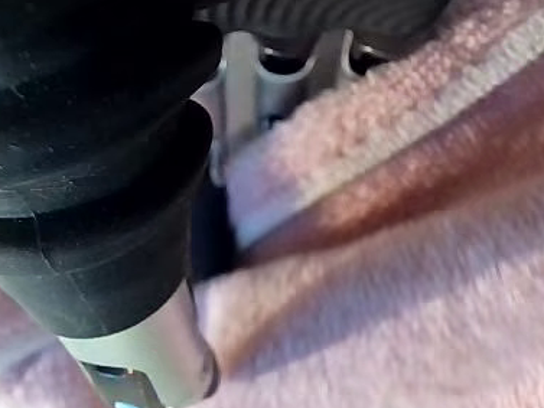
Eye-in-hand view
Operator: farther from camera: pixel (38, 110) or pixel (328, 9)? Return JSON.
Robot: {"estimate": "pixel (328, 9)"}
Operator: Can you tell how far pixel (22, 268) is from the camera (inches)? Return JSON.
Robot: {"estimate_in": 2.2}
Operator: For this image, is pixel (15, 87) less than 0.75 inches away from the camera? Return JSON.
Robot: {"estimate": false}
